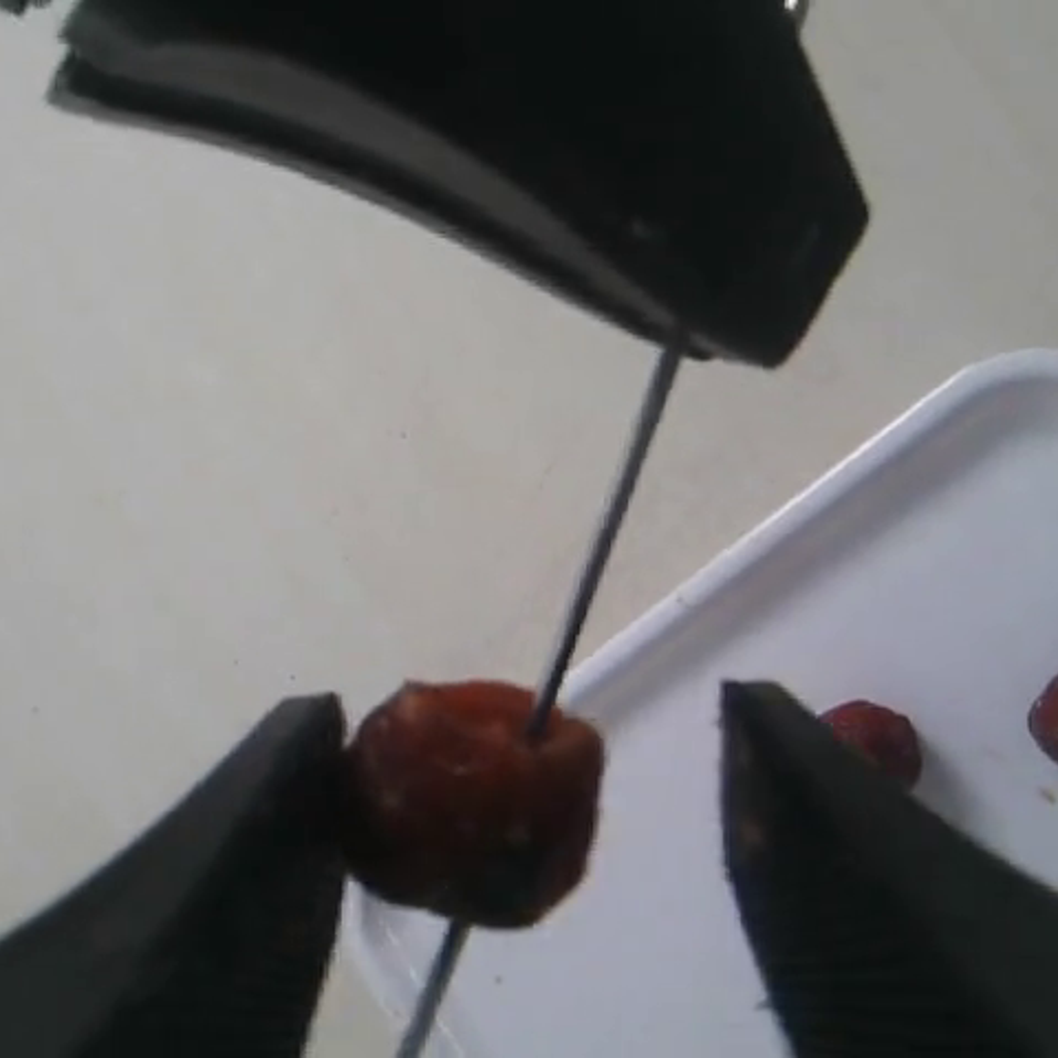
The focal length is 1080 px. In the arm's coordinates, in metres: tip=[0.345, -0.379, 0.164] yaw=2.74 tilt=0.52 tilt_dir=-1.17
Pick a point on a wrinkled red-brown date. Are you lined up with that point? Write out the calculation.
Wrinkled red-brown date: at (468, 827)
Going straight down, the gripper lands at: (526, 768)
Gap right in the picture ≈ -0.001 m
Gap up in the picture ≈ -0.003 m
Picture right, in the arm's axes = (cos(yaw), sin(yaw)) = (cos(2.74), sin(2.74)) = (-0.920, 0.391)
Picture up, in the arm's axes = (-sin(yaw), cos(yaw)) = (-0.391, -0.920)
Move = gap right × picture right + gap up × picture up = -0.001 × (-0.920, 0.391) + (-0.003) × (-0.391, -0.920) = (0.002, 0.002) m
New position = tip + move = (0.345, -0.379) + (0.002, 0.002) = (0.347, -0.377) m
Length of the move = √(0.002² + 0.002²) = 0.003 m
Lined up (within 0.02 m)? 0.003 < 0.02, so yes
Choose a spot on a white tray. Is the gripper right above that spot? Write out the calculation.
White tray: at (1023, 530)
Going straight down, the gripper lands at: (526, 768)
Gap right in the picture ≈ 0.058 m
Gap up in the picture ≈ 0.020 m
Picture right, in the arm's axes = (cos(yaw), sin(yaw)) = (cos(2.74), sin(2.74)) = (-0.920, 0.391)
Picture up, in the arm's axes = (-sin(yaw), cos(yaw)) = (-0.391, -0.920)
Move = gap right × picture right + gap up × picture up = 0.058 × (-0.920, 0.391) + 0.020 × (-0.391, -0.920) = (-0.061, 0.004) m
New position = tip + move = (0.345, -0.379) + (-0.061, 0.004) = (0.284, -0.375) m
Length of the move = √((-0.061)² + 0.004²) = 0.061 m
Lined up (within 0.02 m)? 0.061 ≥ 0.02, so no
